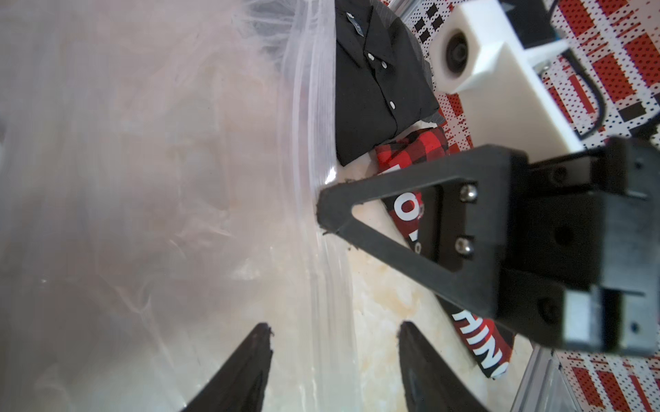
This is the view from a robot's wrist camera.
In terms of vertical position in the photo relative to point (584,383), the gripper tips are further up.
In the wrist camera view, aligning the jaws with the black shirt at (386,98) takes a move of 0.079 meters to the right and 0.064 meters up.
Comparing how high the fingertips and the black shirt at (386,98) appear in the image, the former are lower.
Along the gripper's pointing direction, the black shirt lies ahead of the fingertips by 0.310 meters.
